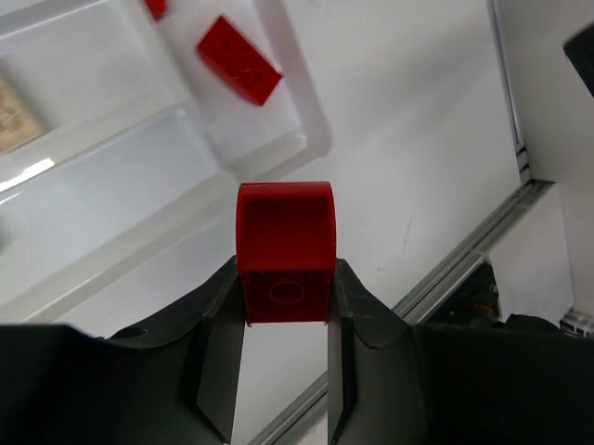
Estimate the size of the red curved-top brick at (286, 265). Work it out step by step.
Real size ~ 5.2 cm
Edge pixels: (285, 183), (287, 322)
Size in pixels = sqrt((287 - 285)**2 + (322 - 183)**2) = 139 px
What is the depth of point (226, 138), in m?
0.299
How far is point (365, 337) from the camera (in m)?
0.070
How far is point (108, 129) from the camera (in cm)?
25.4
